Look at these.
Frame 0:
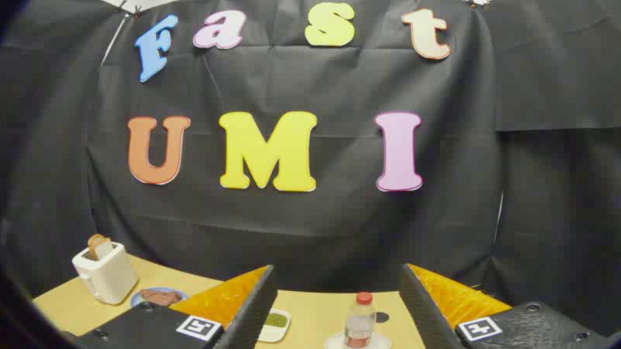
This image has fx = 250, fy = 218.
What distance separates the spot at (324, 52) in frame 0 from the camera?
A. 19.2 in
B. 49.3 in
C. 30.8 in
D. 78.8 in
C.
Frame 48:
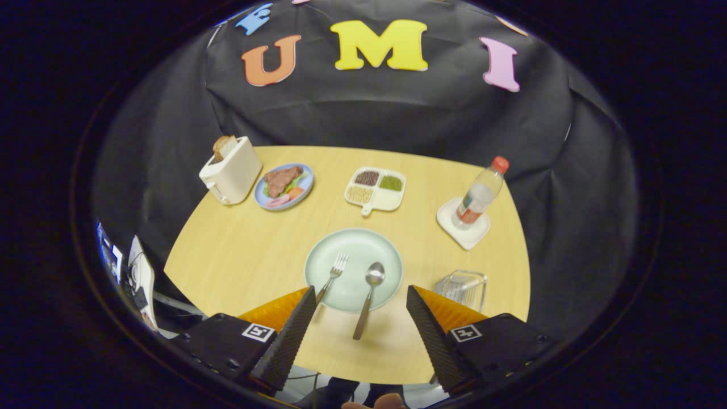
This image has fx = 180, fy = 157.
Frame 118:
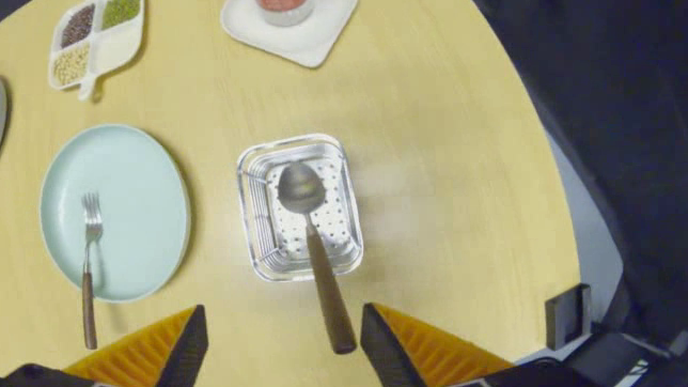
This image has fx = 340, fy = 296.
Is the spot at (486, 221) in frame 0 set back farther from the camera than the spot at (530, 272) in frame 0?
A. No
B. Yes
B.
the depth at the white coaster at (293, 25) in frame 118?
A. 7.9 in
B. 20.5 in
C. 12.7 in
C.
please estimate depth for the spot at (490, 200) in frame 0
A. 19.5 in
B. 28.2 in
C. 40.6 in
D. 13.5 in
B.
